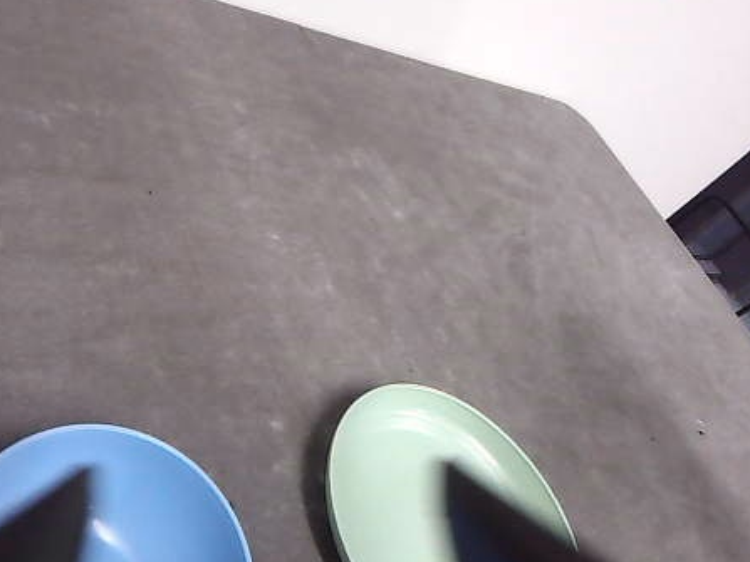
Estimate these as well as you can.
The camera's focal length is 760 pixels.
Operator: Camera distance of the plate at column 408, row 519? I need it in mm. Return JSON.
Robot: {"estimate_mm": 476}
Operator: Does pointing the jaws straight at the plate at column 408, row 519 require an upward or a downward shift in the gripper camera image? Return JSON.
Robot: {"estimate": "down"}
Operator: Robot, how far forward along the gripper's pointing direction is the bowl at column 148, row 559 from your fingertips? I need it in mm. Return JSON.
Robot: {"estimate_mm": 197}
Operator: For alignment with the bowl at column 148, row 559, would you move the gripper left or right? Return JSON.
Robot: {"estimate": "left"}
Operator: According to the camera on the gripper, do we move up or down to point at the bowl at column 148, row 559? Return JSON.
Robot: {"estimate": "down"}
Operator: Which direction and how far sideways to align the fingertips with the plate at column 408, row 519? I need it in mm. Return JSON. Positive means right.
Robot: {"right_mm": 86}
